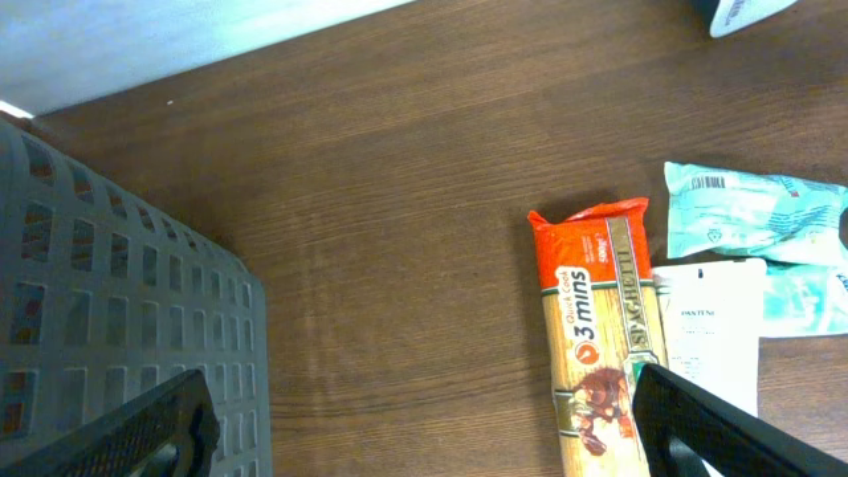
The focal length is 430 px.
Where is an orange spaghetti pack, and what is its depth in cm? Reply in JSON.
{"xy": [599, 296], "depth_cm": 32.3}
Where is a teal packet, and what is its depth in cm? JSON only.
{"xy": [743, 213], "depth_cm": 32.1}
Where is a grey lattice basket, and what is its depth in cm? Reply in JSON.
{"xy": [134, 302], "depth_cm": 23.2}
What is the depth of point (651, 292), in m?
0.322
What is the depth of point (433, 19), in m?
0.464
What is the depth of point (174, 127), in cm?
49.8
